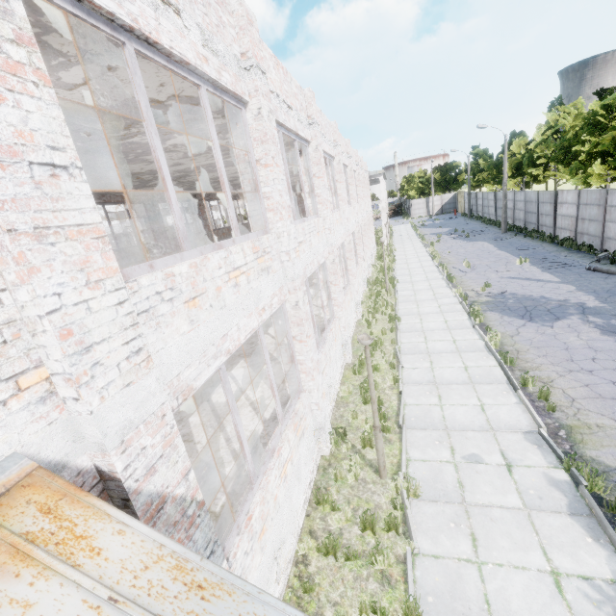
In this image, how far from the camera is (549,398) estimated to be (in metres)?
8.01

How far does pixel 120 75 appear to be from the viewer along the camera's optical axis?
4.28 metres

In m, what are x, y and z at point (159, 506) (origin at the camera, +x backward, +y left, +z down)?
(-2.46, 1.19, 1.58)

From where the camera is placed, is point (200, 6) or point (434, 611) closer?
point (200, 6)

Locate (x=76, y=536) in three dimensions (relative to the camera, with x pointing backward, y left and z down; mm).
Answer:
(-1536, 1154, 1140)

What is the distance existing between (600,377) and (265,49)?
11.6 meters

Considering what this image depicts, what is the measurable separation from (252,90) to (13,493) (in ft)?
19.3

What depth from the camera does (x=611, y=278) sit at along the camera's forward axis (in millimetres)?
14938

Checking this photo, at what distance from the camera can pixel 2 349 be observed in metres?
1.74

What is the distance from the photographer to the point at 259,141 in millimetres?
5445

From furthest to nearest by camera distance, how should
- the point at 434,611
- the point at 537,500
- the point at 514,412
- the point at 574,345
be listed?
the point at 574,345 > the point at 514,412 > the point at 537,500 > the point at 434,611

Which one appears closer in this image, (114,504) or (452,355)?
(114,504)

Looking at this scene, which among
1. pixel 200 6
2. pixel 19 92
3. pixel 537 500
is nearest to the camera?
pixel 19 92

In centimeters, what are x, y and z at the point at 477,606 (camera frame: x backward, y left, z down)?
(-438, -242, 425)

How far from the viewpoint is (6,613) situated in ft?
4.12

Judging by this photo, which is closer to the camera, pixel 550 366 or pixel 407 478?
pixel 407 478

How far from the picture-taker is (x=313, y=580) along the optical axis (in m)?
5.04

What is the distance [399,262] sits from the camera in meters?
26.6

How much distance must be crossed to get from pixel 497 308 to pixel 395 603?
12666 mm

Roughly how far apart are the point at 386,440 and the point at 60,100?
909cm

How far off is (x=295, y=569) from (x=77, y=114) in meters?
8.59

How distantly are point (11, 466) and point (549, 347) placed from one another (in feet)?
42.3

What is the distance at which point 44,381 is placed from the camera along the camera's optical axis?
1933 millimetres
